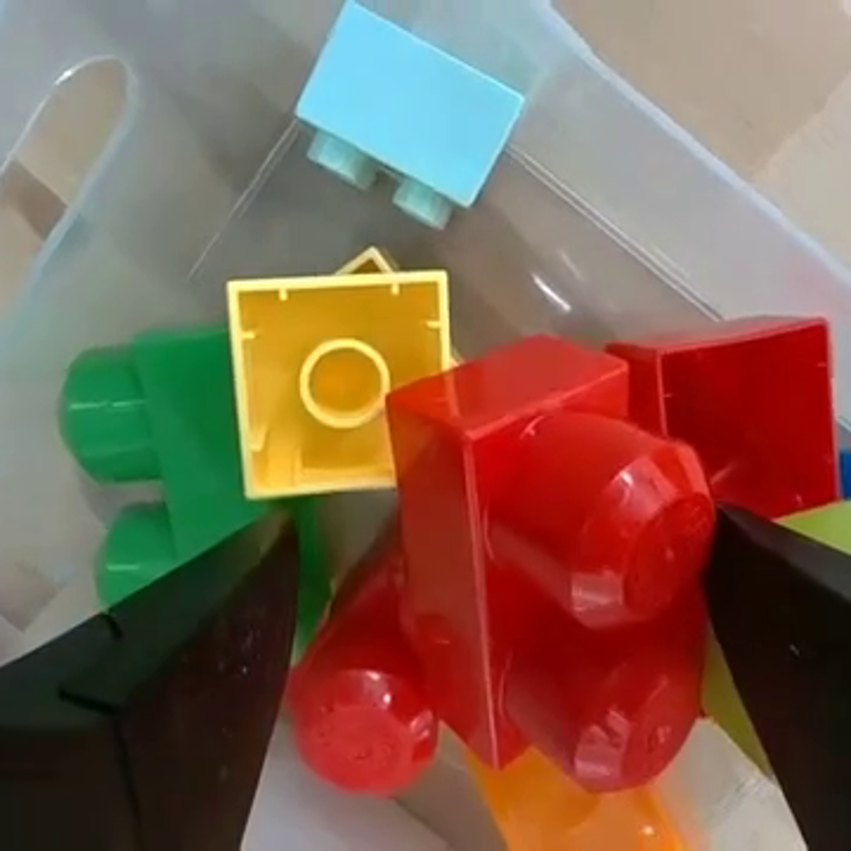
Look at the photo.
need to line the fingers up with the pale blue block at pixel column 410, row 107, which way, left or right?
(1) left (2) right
1
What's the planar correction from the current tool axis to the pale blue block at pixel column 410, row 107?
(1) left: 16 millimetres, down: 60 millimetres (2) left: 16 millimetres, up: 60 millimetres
2
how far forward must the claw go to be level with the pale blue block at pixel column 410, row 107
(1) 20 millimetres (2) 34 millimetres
2
